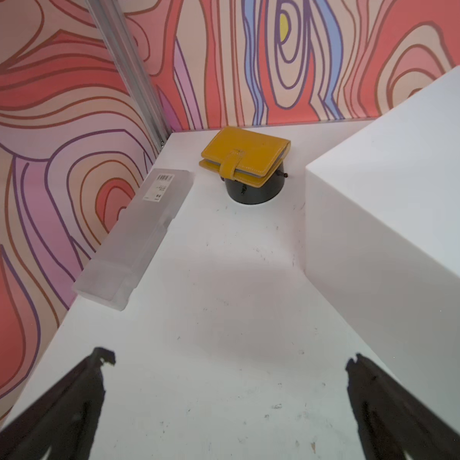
To be level with the yellow wallet located at (244, 157), the gripper must still advance 27.2 cm.
For the fingers to line up with the frosted flat box located at (135, 235), the hand should shift 12.1 cm left.
I need to move sideways to line up with the yellow wallet located at (244, 157), and the move is 2.6 cm right.
In the end effector frame, the vertical misalignment between the approach axis and the yellow wallet located at (244, 157) is 1.2 cm up.
Counting only the direction the gripper points, the frosted flat box located at (135, 235) is ahead of the jaw tips by 24.6 cm.
